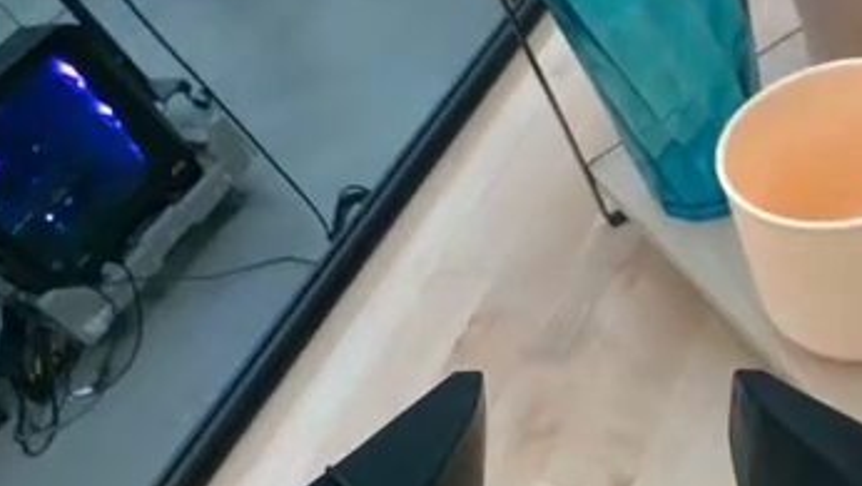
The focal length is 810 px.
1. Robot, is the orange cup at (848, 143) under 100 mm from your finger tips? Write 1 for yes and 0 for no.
0
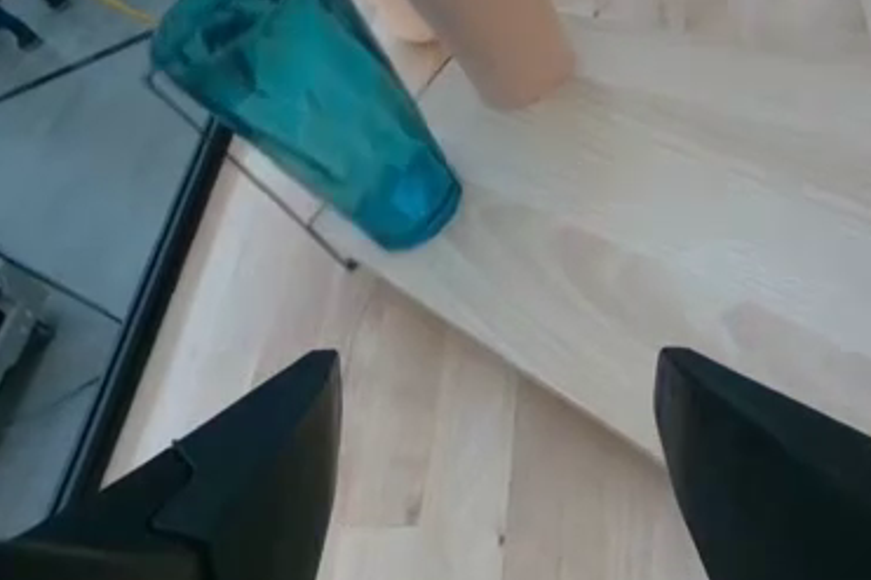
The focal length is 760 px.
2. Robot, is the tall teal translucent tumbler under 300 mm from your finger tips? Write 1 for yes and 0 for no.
1
